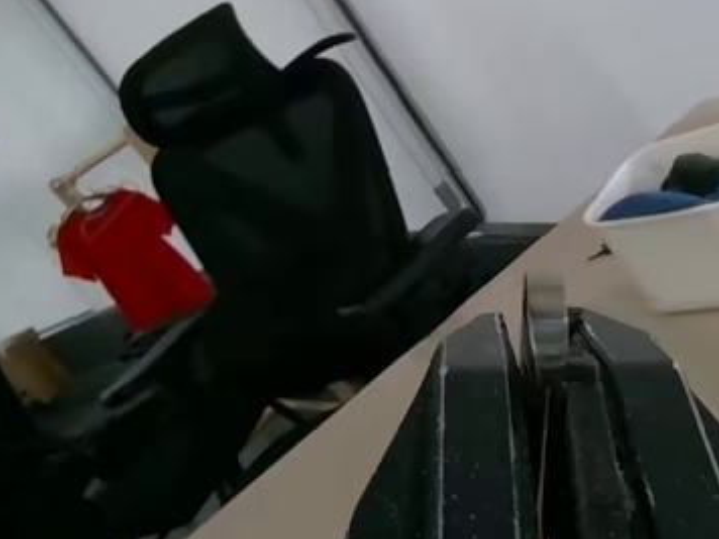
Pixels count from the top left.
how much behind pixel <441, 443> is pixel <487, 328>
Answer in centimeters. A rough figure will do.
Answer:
2 cm
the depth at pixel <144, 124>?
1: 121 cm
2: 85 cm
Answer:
1
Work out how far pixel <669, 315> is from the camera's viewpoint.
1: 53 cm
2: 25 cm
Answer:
1
